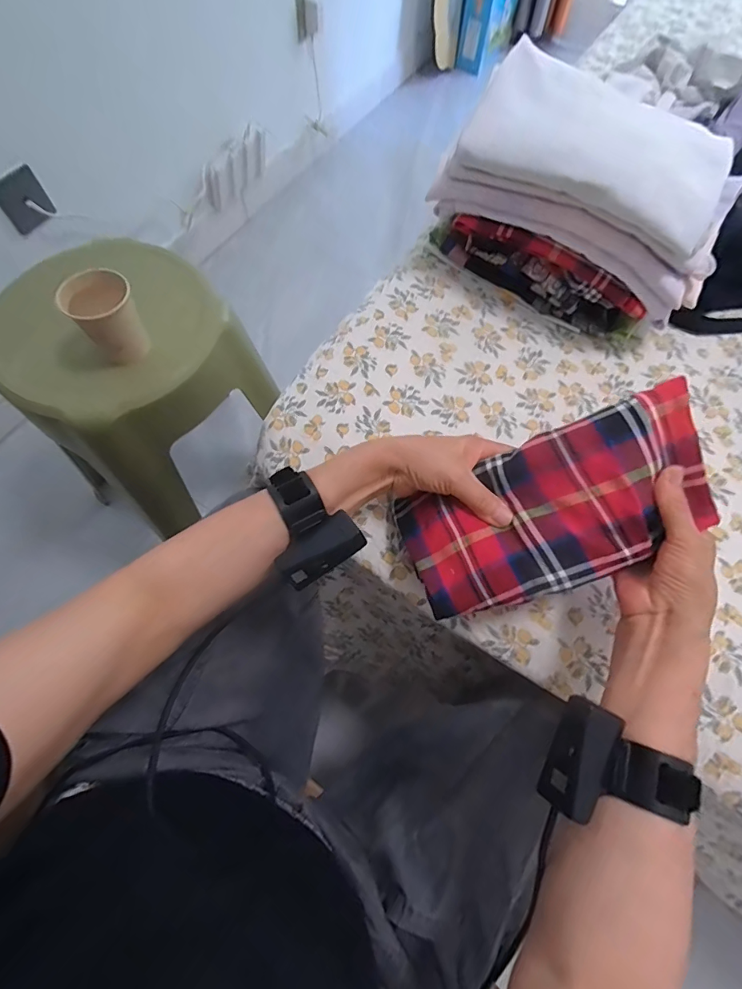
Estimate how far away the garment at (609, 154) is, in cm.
45.5
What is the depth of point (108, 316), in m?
0.454
